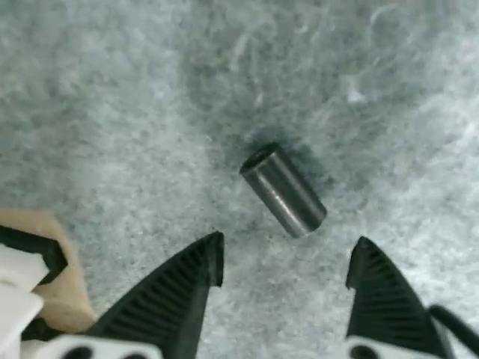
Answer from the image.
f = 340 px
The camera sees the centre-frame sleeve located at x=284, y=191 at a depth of 133 millimetres.
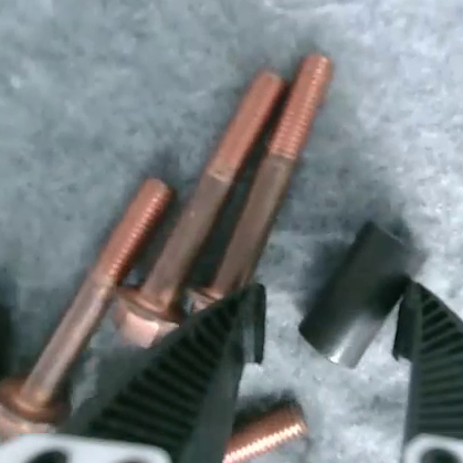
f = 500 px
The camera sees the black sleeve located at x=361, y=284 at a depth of 125 millimetres.
